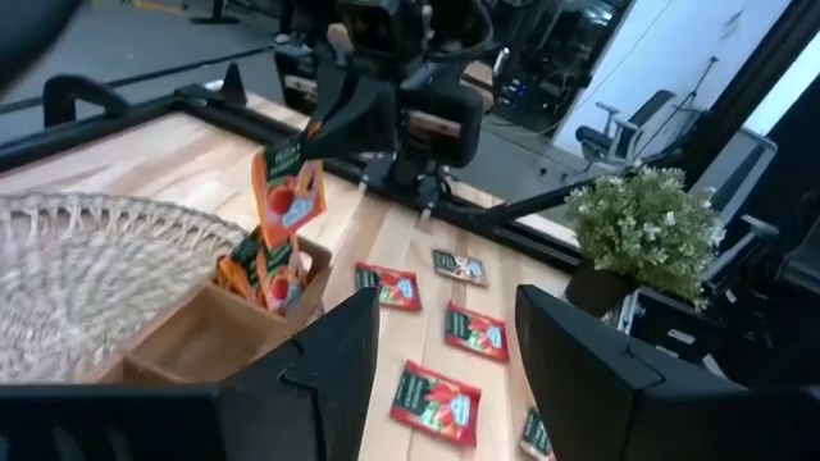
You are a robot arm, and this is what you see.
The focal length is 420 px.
In this photo, the way the orange sachet at (288,183) must go, left or right, to reach the red strawberry sachet at (433,407) is right.
Along the image's vertical axis, the red strawberry sachet at (433,407) is displaced from the orange sachet at (288,183) in this direction: down.
